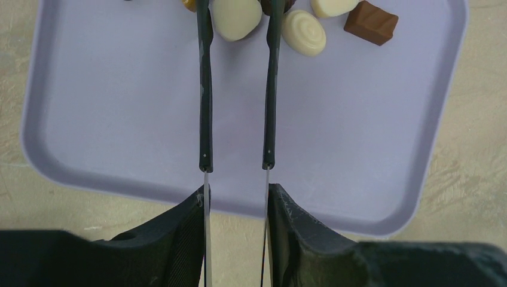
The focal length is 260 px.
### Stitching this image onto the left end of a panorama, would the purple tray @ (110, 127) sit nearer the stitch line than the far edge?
no

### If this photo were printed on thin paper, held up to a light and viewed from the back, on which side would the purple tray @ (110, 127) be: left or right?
right

